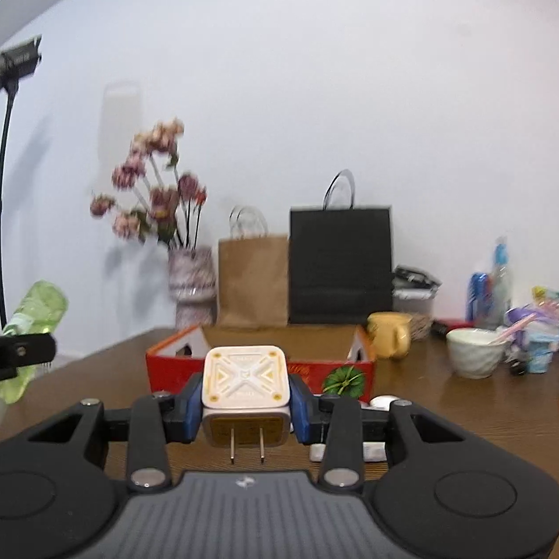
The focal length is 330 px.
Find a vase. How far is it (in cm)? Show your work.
Pixel: (192, 276)
Endpoints: (169, 288), (216, 286)
Size in pixels = sqrt((216 - 169)^2 + (288 - 286)^2) = 47 px
Real size: about 13.0 cm
Distance = focal length * real size / size in pixels = 330 * 13.0 / 47 = 91.3 cm
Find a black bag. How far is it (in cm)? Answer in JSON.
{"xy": [340, 250], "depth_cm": 76.2}
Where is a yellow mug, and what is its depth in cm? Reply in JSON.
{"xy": [389, 328], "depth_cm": 62.2}
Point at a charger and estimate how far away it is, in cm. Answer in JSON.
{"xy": [246, 384], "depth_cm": 13.1}
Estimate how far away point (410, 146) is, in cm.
76.0
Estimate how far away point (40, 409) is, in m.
0.422
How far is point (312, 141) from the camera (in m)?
0.840
